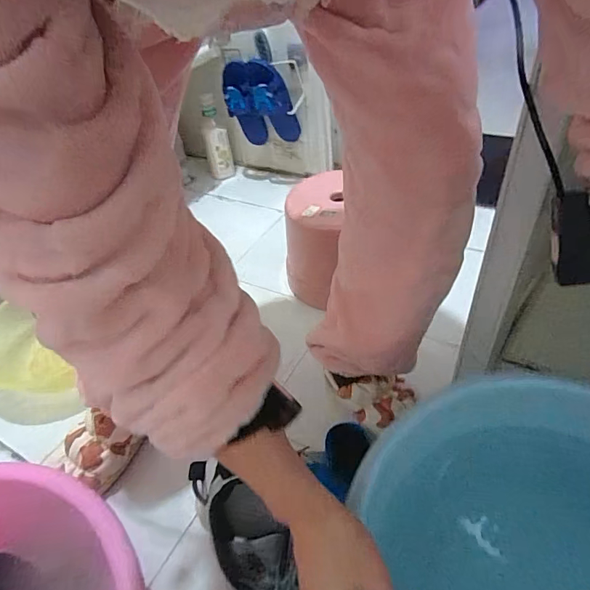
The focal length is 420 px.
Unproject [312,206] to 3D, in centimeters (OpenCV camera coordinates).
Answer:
(3.5, -16.8, 81.5)

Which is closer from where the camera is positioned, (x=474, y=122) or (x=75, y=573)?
(x=474, y=122)

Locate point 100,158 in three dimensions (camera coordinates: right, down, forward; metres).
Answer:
(-0.090, -0.063, 0.198)

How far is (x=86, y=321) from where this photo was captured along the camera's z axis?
0.227 metres

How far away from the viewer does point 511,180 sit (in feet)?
1.280

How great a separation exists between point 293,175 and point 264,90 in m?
0.297

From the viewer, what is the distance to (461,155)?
380 mm

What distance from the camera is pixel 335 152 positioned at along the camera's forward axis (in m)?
1.247

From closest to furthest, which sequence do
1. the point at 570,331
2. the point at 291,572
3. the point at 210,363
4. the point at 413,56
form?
the point at 210,363
the point at 413,56
the point at 291,572
the point at 570,331

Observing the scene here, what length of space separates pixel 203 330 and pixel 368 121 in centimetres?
26.0

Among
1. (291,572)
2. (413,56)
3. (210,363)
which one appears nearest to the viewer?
(210,363)

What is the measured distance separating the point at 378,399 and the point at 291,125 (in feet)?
2.831

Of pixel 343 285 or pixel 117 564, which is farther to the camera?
pixel 343 285

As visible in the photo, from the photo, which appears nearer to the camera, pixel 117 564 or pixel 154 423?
pixel 154 423

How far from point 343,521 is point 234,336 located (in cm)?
15.9

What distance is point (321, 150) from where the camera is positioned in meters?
1.260

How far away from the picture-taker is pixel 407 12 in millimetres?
357

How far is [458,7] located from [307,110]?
2.824 ft

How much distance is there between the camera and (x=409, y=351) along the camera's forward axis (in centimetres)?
56.5

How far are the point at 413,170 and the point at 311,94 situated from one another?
856 mm

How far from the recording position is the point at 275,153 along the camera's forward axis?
133.5cm

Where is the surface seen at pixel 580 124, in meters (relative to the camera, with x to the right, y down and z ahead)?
(0.192, -0.114, 0.287)

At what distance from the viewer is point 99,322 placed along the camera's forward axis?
227mm
